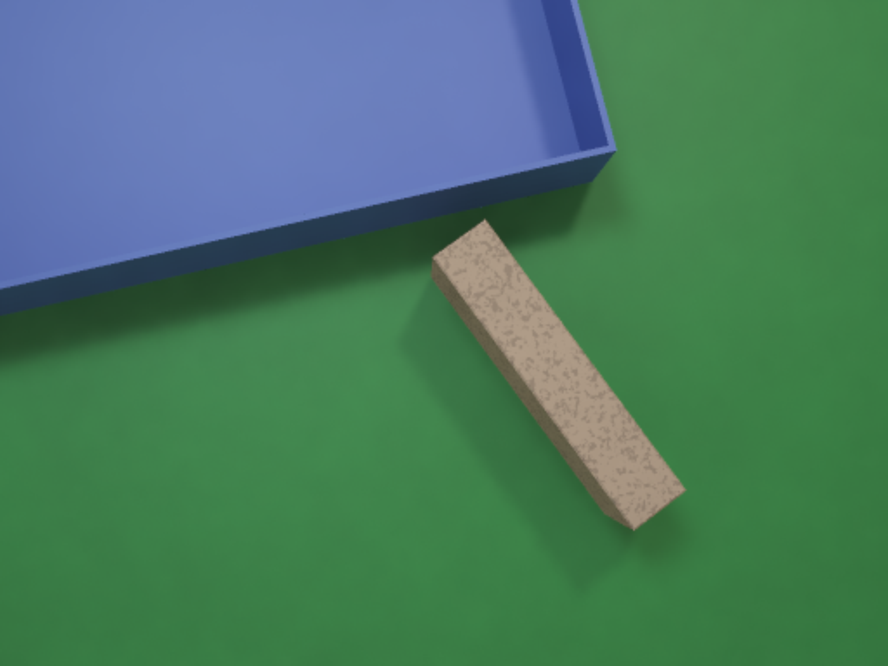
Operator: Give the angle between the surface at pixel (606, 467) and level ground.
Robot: 0 degrees
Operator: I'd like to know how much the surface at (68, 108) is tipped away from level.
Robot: 0 degrees
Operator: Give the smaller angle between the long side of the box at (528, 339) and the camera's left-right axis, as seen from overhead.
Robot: 54 degrees
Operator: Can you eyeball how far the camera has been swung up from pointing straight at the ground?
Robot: 6 degrees
